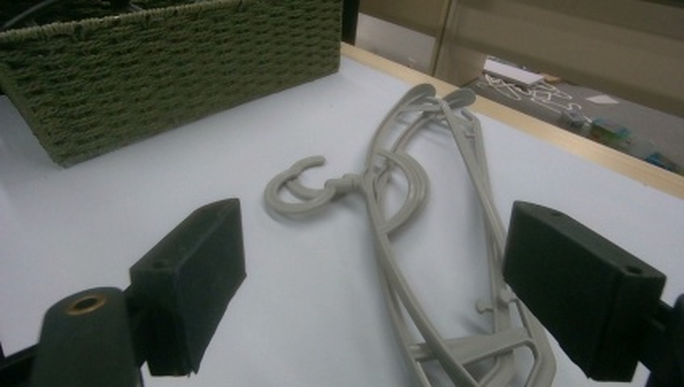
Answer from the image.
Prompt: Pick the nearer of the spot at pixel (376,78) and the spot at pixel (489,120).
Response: The spot at pixel (489,120).

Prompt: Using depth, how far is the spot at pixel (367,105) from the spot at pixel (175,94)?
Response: 228 mm.

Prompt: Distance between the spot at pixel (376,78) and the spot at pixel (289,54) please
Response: 140 mm.

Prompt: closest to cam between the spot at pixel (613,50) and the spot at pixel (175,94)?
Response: The spot at pixel (175,94).

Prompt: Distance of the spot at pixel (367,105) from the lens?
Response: 457 mm.

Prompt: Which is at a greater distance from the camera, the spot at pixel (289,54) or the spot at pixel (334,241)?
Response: The spot at pixel (289,54).

